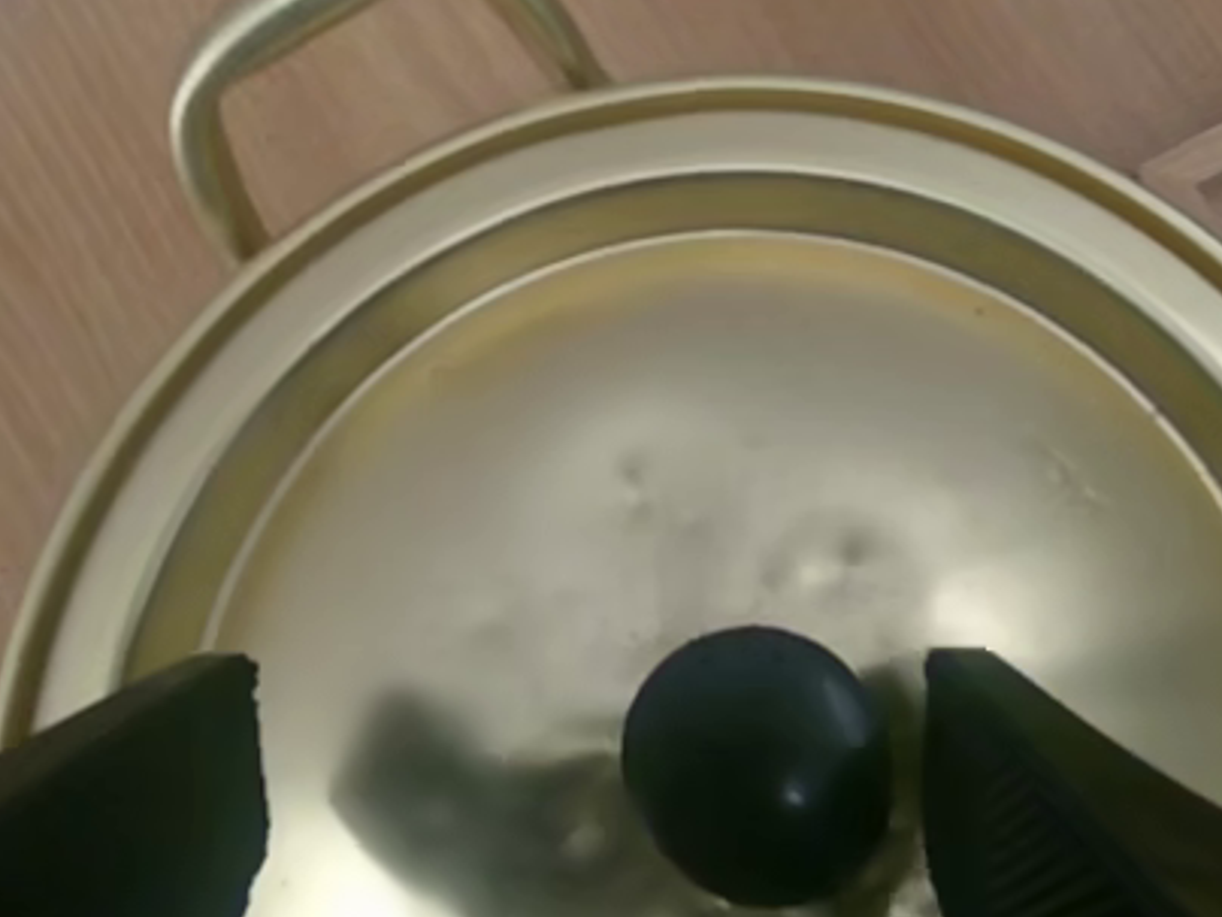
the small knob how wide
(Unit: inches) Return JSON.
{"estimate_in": 1.0}
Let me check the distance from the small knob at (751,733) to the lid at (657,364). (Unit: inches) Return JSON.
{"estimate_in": 2.1}
